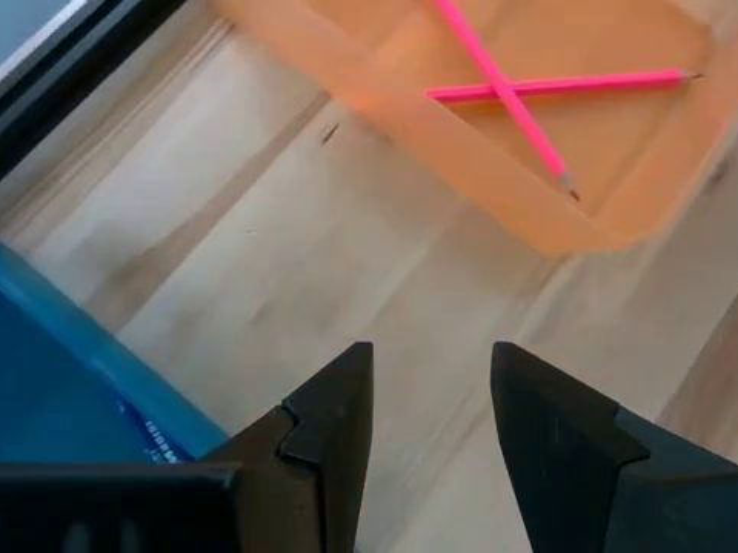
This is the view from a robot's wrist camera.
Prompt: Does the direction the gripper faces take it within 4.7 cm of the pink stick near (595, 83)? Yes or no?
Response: No

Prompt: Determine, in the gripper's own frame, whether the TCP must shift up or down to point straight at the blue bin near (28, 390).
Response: Down

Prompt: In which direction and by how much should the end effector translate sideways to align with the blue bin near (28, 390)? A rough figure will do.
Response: Left: 18 cm

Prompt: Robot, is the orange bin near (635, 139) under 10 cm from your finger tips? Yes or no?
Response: No

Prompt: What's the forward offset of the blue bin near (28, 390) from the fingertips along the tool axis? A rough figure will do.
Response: Approx. 10 cm

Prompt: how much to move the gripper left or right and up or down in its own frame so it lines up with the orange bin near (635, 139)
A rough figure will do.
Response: Right: 12 cm, up: 4 cm

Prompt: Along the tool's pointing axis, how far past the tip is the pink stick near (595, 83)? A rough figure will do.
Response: Approx. 18 cm

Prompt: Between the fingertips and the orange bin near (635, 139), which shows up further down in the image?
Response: The fingertips

